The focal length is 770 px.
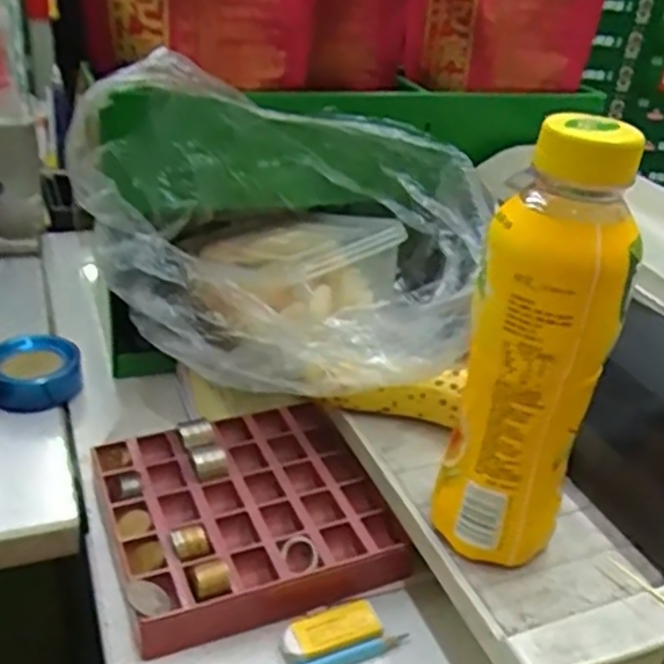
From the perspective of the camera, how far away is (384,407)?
1.596ft

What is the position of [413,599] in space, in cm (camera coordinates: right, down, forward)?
(4.6, 15.1, 43.6)

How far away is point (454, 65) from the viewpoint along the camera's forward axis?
638 millimetres

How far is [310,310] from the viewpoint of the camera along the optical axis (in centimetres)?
52.6

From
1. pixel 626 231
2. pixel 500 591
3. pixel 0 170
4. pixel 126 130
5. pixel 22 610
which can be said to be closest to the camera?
pixel 626 231

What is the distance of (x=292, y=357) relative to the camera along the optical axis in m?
0.471

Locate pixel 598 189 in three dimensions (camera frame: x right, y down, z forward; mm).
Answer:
(109, -59, 319)

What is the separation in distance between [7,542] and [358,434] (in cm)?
21.1

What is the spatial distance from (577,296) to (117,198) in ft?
0.933

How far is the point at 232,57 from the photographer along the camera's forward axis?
0.533 metres

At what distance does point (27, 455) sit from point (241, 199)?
0.228m

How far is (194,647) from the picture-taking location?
390 mm

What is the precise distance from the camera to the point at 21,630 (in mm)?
538

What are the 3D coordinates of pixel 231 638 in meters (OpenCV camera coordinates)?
(-0.052, 0.158, 0.396)

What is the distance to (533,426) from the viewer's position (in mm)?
350

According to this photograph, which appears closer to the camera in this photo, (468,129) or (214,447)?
(214,447)

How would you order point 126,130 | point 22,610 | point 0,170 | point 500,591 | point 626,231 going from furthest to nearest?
1. point 0,170
2. point 22,610
3. point 126,130
4. point 500,591
5. point 626,231

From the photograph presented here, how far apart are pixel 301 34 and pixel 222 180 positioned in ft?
0.401

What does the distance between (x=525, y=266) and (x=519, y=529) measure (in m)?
0.135

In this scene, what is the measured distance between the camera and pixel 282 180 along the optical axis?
1.875 ft

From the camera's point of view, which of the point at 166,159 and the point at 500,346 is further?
the point at 166,159

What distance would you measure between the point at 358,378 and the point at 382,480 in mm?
61

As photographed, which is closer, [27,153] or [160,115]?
[160,115]
